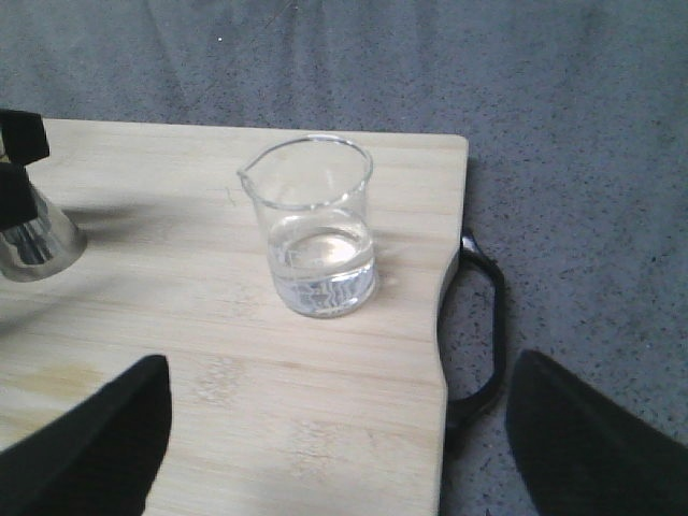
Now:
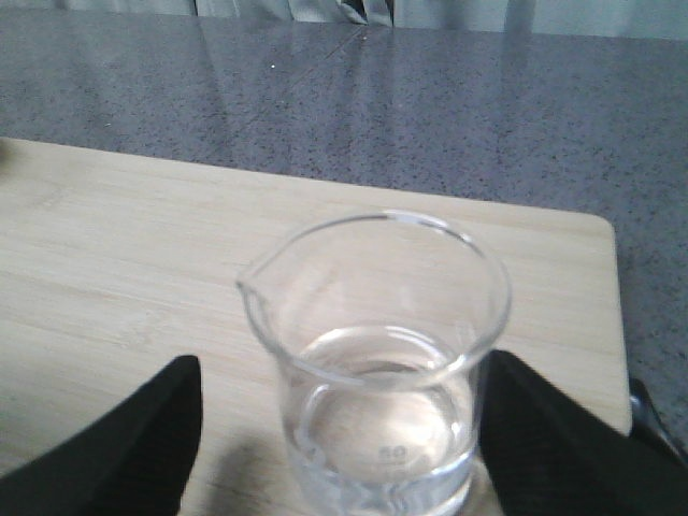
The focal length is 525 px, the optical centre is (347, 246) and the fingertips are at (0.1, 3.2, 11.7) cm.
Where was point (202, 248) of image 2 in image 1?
[190, 182]
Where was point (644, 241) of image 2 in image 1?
[496, 151]
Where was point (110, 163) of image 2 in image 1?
[104, 130]
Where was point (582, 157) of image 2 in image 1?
[463, 96]
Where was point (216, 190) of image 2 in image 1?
[192, 142]
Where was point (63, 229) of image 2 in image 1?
[85, 179]
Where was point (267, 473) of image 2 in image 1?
[262, 295]
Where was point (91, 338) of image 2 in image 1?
[129, 241]
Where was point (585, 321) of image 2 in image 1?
[440, 199]
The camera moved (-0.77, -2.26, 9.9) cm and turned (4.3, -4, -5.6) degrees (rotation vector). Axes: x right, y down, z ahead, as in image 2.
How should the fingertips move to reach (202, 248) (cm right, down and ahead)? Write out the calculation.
In image 1: (190, 182)
Lens distortion: small
Corrected for the turn = (190, 182) rotated by (-4.3, 4, 5.6) degrees = (235, 210)
Disparity in y = 210 - 248 = -38 px
Pixels from centre = 210 - 246 = -36 px
Depth = (focal length * move down - pixels from centre * move ahead) / disparity = (525 * (-2.26) - (-36) * 9.9) / (-38) = (-1186.5 - (-356.4)) / (-38) = -830.1 / (-38) = 21.8 cm
Right of the camera = (x - centre x) * depth / focal length = (202 - 347) * 21.8 / 525 = -6.0 cm
Down from the camera = (y - centre y) * depth / focal length = (248 - 246) * 21.8 / 525 = 0.1 cm
Offset = (right, down, depth) - fingertips = (-6.0, 0.1, 21.8) - (0.1, 3.2, 11.7) = (-6.1, -3.1, 10.1) cm
Would the fingertips close on that exact spot? no
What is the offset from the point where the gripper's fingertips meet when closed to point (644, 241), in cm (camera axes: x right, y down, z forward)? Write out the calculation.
In image 1: (496, 151)
Lens distortion: small
Corrected for the turn = (496, 151) rotated by (-4.3, 4, 5.6) degrees = (542, 206)
Disparity in x = 542 - 644 = -102 px
Pixels from centre = 542 - 347 = 195 px
Depth = (focal length * move right - pixels from centre * move ahead) / disparity = (525 * (-0.77) - 195 * 9.9) / (-102) = (-404.25 - 1930.5) / (-102) = -2334.75 / (-102) = 22.9 cm
Right of the camera ≈ 12.8 cm
Down from the camera ≈ -0.2 cm
Offset = (right, down, depth) - fingertips = (12.8, -0.2, 22.9) - (0.1, 3.2, 11.7) = (12.7, -3.4, 11.2) cm
Would the fingertips close on that exact spot? no
